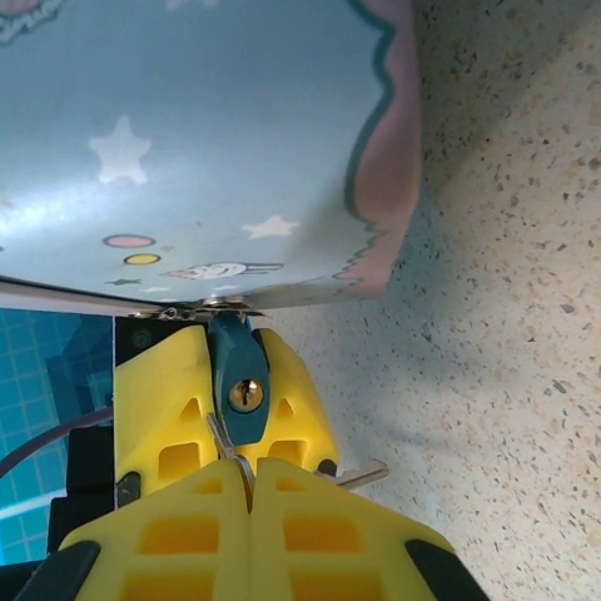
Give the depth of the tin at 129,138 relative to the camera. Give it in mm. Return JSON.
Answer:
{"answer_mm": 52}
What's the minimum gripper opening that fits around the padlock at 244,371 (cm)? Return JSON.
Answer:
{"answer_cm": 1.3}
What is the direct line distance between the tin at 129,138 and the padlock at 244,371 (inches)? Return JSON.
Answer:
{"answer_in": 2.7}
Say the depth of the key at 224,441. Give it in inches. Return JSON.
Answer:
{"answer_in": 4.5}
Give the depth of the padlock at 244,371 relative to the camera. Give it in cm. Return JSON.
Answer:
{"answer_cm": 11.0}
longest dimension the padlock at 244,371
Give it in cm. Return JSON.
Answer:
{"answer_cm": 3.2}
